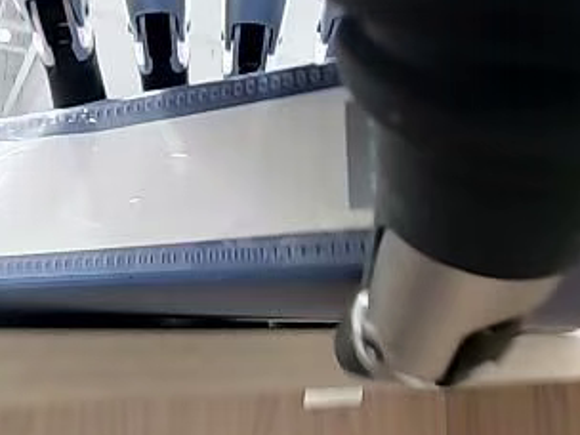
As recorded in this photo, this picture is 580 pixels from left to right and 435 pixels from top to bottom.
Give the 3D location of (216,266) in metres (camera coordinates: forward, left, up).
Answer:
(0.108, 0.013, -0.009)

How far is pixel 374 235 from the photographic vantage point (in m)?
0.09

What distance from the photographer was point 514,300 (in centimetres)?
8.5

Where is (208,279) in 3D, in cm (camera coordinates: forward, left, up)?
(10.9, 1.5, -1.1)

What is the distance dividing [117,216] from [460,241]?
65 mm

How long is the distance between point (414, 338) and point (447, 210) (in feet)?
0.09

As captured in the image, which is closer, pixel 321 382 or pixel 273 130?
pixel 273 130

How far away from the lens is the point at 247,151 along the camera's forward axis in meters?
0.11

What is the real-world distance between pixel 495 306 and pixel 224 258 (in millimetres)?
45

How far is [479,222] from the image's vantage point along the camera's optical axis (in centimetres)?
7.4

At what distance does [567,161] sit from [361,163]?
0.145ft

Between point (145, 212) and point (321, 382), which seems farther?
point (321, 382)

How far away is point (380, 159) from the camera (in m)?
0.08

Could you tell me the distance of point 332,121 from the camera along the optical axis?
10.9cm

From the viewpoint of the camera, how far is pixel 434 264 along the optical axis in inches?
3.21

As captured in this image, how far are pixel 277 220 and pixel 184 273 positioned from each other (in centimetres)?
2.0

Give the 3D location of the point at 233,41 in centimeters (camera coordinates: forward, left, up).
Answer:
(15.0, 1.4, 4.5)

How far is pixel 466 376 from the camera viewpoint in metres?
0.10

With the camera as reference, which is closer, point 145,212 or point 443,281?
point 443,281

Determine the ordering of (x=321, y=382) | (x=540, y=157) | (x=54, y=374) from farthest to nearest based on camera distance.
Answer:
(x=321, y=382), (x=54, y=374), (x=540, y=157)

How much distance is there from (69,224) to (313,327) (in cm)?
7.6

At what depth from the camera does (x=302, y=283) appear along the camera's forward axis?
108 millimetres

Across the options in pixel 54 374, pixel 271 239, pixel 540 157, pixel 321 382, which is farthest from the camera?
pixel 321 382
